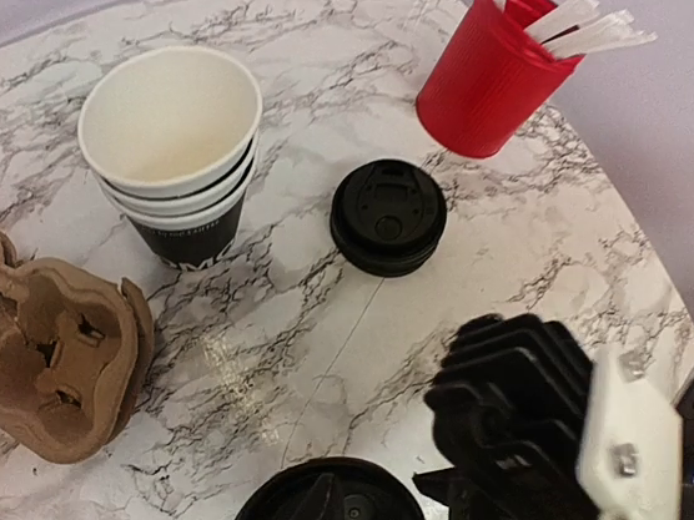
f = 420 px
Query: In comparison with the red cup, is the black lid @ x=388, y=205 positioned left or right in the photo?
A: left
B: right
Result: A
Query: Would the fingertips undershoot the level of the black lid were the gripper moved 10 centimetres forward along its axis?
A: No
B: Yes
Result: B
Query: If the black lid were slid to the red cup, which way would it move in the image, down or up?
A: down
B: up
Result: B
